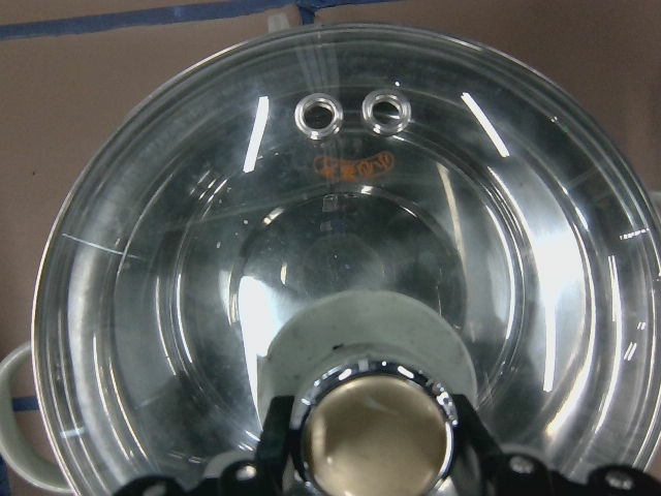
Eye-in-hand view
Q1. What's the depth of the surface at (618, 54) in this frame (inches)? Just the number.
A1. 11.6

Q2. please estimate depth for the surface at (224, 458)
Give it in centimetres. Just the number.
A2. 21.3

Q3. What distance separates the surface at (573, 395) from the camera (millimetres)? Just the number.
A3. 202

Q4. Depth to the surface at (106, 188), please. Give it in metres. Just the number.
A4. 0.171

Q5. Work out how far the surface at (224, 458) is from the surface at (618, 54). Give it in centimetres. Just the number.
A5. 32.0

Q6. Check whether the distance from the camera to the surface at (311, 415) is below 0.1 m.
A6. no

